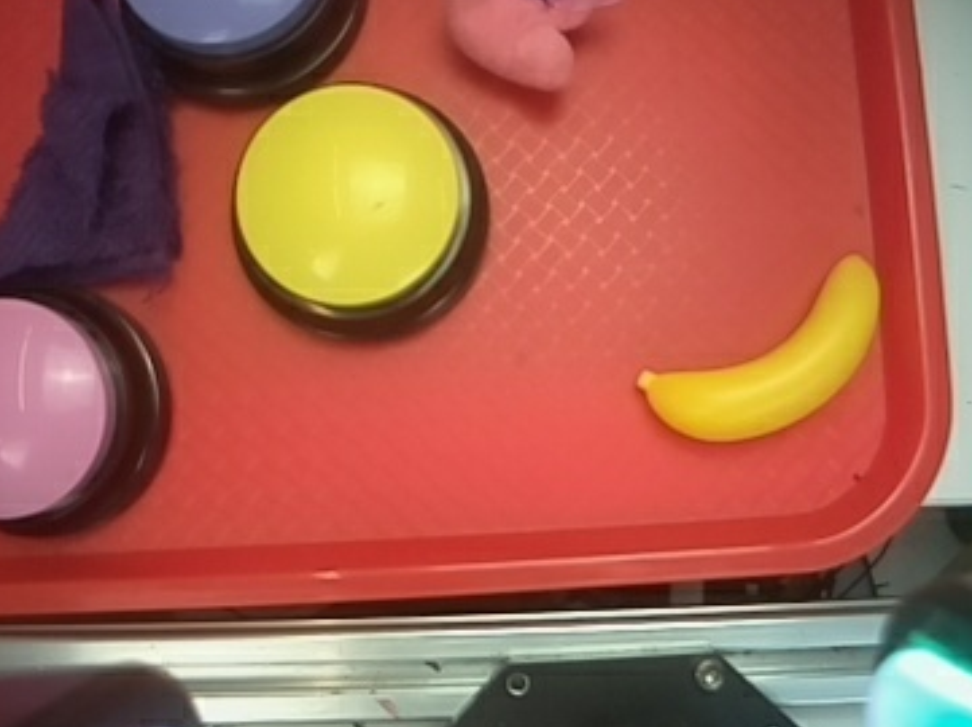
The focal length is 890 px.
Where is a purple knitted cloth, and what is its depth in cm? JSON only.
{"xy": [92, 208], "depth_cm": 29.5}
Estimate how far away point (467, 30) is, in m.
0.291
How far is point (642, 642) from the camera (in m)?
0.298
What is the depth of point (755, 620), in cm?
30.1
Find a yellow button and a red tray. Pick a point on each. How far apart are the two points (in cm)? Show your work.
Yellow button: at (351, 195), depth: about 27.9 cm
Red tray: at (733, 141), depth: about 32.0 cm
Offset in the image plane: about 13.2 cm
Depth offset = 32.0 - 27.9 = 4.1 cm
Distance = sqrt(offset in the image plane^2 + depth offset^2) = sqrt(13.2^2 + 4.1^2) = 13.8 cm
